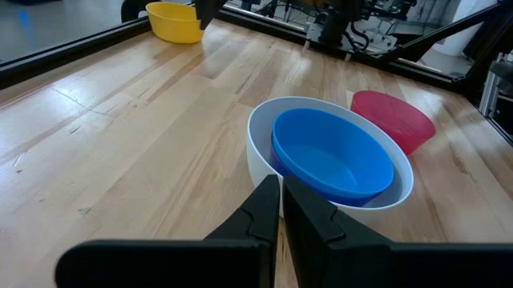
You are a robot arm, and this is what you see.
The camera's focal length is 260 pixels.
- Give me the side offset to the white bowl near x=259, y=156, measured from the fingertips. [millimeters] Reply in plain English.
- The lateral shift required before the jaws line up with the white bowl near x=259, y=156 is 10 millimeters left.
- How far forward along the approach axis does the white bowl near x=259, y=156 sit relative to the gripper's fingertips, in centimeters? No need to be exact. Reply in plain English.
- The forward offset of the white bowl near x=259, y=156 from the gripper's fingertips along the approach axis is 10 centimeters.
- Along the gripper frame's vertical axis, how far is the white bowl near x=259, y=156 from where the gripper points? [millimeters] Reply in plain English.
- In the end effector's frame, the vertical correction needed to align with the white bowl near x=259, y=156 is 22 millimeters down.
